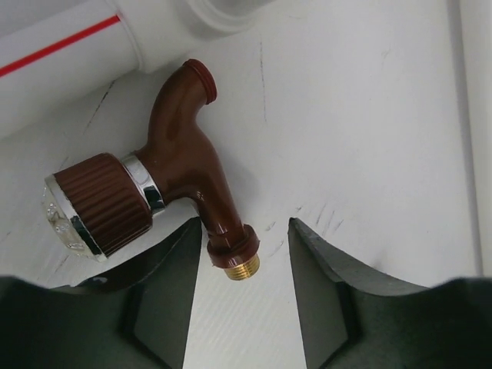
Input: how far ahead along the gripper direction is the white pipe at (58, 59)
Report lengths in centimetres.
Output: 1.6 centimetres
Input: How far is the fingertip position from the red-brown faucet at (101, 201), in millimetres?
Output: 67 millimetres
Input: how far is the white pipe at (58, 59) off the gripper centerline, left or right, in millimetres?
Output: 62 millimetres to the left
